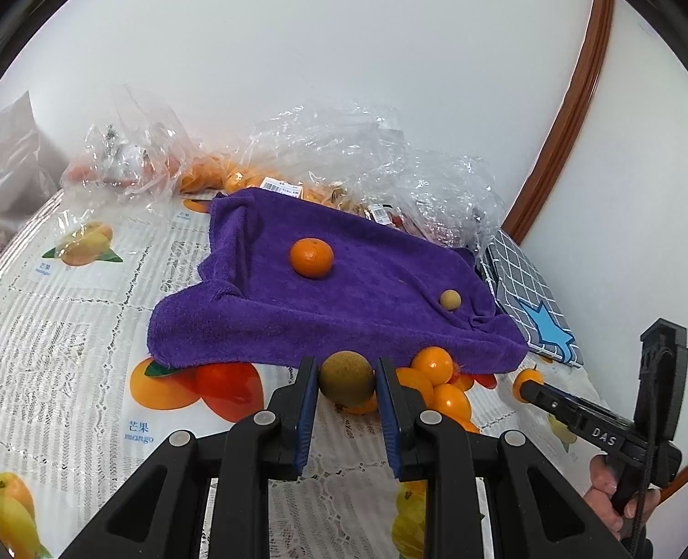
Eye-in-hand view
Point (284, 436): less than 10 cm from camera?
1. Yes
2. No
1
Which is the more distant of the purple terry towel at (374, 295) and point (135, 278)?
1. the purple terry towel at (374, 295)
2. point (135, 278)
1
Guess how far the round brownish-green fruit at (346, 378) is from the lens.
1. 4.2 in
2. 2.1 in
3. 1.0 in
1
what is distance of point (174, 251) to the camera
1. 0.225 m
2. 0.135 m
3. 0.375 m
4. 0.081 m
1
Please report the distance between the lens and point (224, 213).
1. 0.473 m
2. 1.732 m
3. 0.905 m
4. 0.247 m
4
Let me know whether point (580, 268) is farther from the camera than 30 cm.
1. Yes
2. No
1
